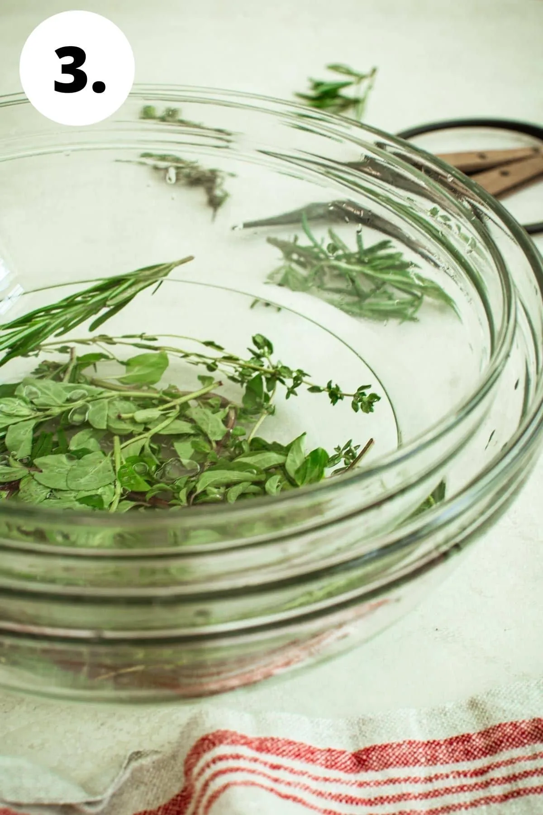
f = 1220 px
What's the camera's distance to the herb sprig on countertop seen at (337, 89)? Tell me briefly. -> It's 790 millimetres away.
So how far away from us is the surface at (402, 69) in this picture? Tell me briefly. -> That's 845 millimetres.
How far does the rosemary sprig seen at (355, 275) lie from the point of view of this shot? Tell me briefly. -> It's about 570 millimetres away.
please estimate depth for the green leaf seen at (221, 478)
Tell me briefly. -> I'd say 471 millimetres.
In this picture, how far from the camera is the surface at (288, 286)? Tell me briefly. -> Maybe 582 millimetres.
Find the distance between the surface at (511, 471) and the camera. Tell me briefly. -> Depth: 421 millimetres.
Estimate how far the surface at (511, 471) lies from the herb sprig on countertop seen at (337, 89) in the physical scene. Tell me briefly. -> Close to 435 millimetres.
How far does the camera sit from the surface at (263, 661)? Tell me briefly. -> Depth: 423 millimetres.
